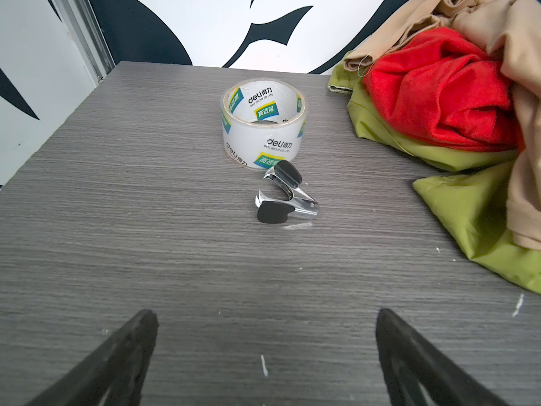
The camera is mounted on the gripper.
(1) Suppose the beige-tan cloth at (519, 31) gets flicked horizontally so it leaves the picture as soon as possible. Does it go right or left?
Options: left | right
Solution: right
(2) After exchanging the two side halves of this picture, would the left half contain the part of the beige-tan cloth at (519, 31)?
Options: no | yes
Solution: yes
